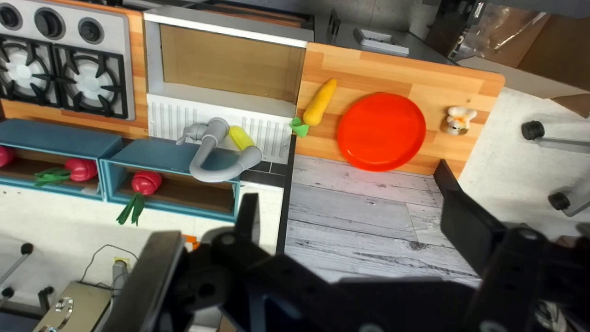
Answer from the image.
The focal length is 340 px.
How wide is the red plate from the gripper's point of view in centimetres?
=> 18.0 centimeters
what depth is the small whitish toy at
I need it in centimetres.
=> 68.9 centimeters
Distance from the wooden counter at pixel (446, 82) to the yellow-orange toy carrot at pixel (320, 103) in centimetres?
=> 25.2 centimeters
